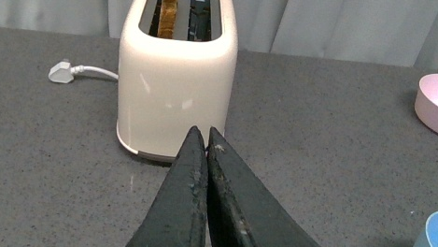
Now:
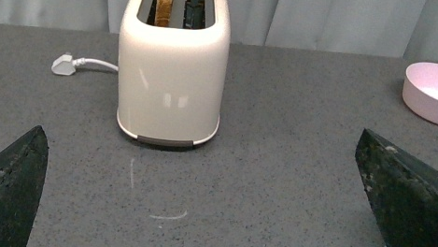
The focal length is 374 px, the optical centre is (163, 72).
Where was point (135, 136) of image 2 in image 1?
[136, 151]
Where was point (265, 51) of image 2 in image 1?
[271, 59]
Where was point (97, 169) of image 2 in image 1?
[95, 187]
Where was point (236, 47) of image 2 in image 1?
[241, 54]
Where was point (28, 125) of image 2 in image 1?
[23, 138]
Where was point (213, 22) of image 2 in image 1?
[219, 34]
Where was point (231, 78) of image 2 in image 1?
[235, 87]
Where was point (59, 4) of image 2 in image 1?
[57, 7]
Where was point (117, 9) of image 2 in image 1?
[117, 13]
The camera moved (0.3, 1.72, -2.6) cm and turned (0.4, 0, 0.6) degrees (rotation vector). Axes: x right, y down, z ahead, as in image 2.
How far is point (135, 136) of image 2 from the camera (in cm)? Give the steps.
Same point in image 1: (136, 151)
Lens distortion: small
Corrected for the turn = (136, 151) rotated by (-0.4, 0, -0.6) degrees = (137, 154)
Disparity in y = 154 - 136 = 18 px
Pixels from centre = 154 - 72 = 82 px
Depth = (focal length * move down - pixels from centre * move ahead) / disparity = (374 * 1.72 - 82 * (-2.6)) / 18 = (643.28 - (-213.2)) / 18 = 856.48 / 18 = 47.6 cm
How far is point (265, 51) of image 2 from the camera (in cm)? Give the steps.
Same point in image 1: (271, 59)
Lens distortion: small
Corrected for the turn = (271, 59) rotated by (-0.4, 0, -0.6) degrees = (271, 60)
Disparity in y = 60 - 51 = 9 px, too small to triangulate
Depth ~ 70.7 cm
